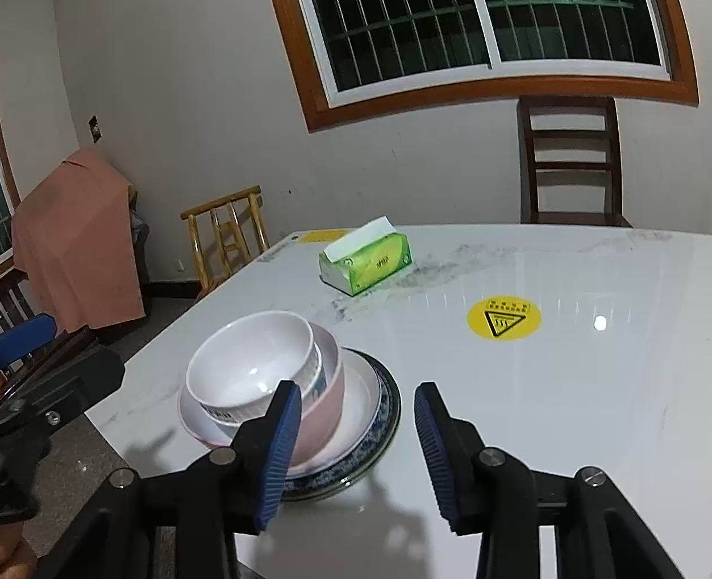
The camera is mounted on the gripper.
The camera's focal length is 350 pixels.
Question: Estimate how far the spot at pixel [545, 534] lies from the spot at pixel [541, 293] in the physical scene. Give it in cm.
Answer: 33.9 cm

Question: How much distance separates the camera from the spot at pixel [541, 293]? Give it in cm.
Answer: 44.2 cm

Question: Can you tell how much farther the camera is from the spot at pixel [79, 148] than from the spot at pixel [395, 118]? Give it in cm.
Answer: 90.1 cm

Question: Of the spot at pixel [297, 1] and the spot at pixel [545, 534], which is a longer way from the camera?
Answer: the spot at pixel [297, 1]

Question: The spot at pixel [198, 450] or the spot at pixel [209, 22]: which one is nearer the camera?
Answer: the spot at pixel [198, 450]

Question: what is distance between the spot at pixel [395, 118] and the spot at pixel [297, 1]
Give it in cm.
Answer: 70.8 cm

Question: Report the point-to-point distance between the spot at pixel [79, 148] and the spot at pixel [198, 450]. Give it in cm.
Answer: 308.3 cm

